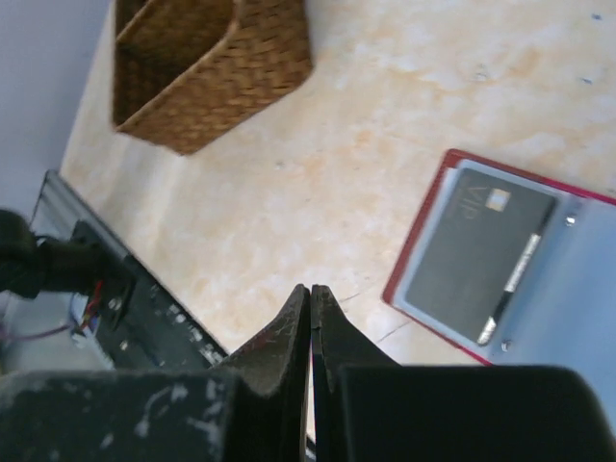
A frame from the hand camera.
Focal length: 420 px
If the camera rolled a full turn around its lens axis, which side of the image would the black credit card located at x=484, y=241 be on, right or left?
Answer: right
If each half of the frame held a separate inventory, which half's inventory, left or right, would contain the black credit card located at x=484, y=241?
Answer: right
